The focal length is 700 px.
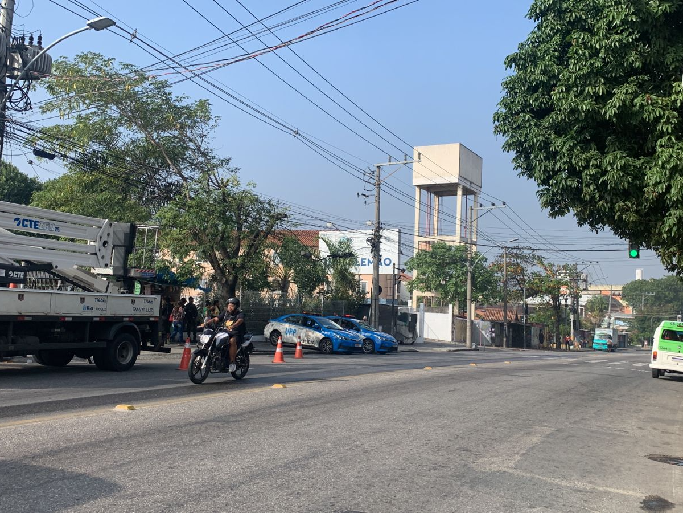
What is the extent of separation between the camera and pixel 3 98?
18.2 m

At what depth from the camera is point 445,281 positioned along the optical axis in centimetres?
6490

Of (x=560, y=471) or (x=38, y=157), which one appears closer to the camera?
(x=560, y=471)

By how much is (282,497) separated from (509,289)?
66805 mm

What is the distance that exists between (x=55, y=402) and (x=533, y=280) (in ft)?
204

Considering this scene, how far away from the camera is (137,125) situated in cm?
3065

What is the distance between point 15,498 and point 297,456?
2.76m

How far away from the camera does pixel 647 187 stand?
42.7 feet

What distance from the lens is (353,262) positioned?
2032 inches

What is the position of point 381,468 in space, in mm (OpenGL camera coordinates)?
(392, -2096, -6875)

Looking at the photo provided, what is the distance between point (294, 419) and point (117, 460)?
10.6 ft

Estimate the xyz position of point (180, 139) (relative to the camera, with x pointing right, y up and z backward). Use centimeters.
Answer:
(-719, 521, -3136)

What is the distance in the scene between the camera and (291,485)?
5989 mm

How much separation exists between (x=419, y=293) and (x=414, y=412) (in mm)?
58418

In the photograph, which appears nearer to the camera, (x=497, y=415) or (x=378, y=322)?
(x=497, y=415)

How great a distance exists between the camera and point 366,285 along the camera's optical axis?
67.6 m

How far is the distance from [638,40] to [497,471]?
31.1 ft

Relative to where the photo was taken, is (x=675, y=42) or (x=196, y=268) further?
(x=196, y=268)

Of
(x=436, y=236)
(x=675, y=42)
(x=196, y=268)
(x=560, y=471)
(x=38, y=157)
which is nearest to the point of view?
(x=560, y=471)

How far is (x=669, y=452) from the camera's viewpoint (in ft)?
31.2

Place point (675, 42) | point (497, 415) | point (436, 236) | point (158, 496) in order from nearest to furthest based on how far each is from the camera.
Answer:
point (158, 496) → point (497, 415) → point (675, 42) → point (436, 236)

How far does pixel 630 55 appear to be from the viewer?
1282 cm

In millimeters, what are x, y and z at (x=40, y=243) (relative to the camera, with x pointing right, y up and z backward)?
(-6195, 274, -14485)
